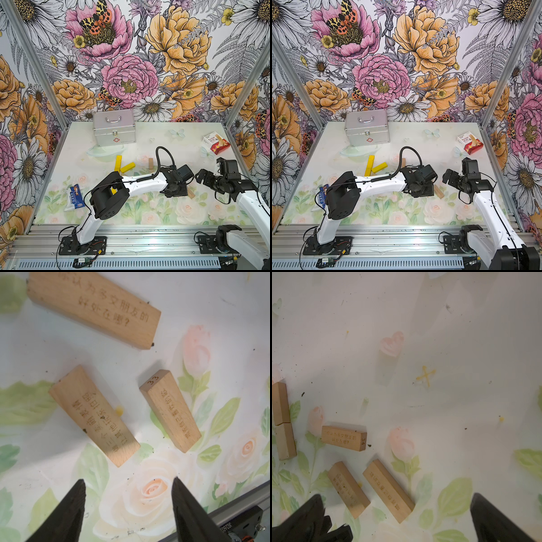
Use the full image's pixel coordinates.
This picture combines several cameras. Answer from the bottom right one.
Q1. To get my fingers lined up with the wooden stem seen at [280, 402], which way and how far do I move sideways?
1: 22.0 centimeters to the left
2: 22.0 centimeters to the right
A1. 1

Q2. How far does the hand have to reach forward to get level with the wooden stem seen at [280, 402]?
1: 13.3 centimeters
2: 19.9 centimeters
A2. 2

